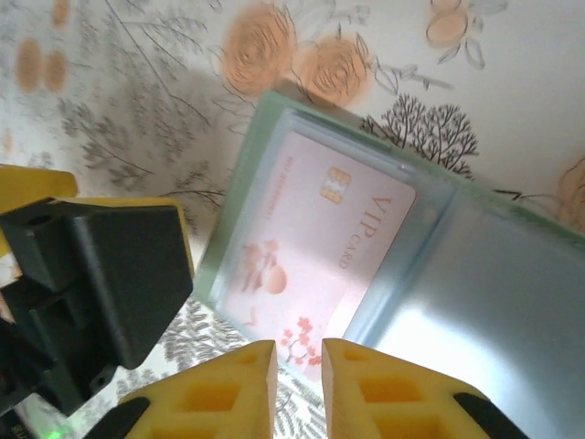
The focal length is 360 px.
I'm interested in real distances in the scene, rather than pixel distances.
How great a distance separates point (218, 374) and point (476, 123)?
10.6 cm

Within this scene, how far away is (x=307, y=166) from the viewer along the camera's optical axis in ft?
0.443

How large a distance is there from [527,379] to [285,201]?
0.100 m

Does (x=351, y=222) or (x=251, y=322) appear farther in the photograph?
(x=251, y=322)

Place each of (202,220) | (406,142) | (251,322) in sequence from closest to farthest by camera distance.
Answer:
(406,142)
(251,322)
(202,220)

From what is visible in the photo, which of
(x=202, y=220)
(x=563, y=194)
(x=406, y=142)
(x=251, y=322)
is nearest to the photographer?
(x=563, y=194)

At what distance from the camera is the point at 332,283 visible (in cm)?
13.3

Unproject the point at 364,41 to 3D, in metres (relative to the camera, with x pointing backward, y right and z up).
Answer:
(-0.133, 0.026, 0.066)

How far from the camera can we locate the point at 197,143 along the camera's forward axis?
179 millimetres

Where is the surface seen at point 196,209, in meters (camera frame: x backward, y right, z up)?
(-0.182, -0.051, 0.005)

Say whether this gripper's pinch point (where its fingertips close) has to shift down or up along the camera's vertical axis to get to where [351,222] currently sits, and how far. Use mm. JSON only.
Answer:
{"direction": "up", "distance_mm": 34}

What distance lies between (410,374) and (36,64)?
1.052 feet

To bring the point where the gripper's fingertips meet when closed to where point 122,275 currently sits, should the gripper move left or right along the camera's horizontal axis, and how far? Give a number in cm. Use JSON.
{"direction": "left", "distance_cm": 5.7}

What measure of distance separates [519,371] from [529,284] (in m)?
0.028

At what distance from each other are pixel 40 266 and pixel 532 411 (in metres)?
0.154

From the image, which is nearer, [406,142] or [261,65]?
[406,142]

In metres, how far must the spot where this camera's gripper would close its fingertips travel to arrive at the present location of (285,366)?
0.059

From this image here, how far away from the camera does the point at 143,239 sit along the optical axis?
4.73 inches

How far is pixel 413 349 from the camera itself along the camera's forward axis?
12.8cm

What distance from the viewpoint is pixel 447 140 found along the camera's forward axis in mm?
120

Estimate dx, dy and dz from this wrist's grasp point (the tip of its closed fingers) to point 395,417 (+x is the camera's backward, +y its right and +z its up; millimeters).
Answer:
(35, 15, 3)

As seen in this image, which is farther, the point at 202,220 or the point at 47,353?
the point at 202,220

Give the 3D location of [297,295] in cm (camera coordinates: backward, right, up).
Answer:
(-14.1, 0.1, -3.0)

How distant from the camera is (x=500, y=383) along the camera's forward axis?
11.5cm

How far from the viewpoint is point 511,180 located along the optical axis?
0.111 meters

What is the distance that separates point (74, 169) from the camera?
0.786 ft

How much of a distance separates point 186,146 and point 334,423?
0.150 meters
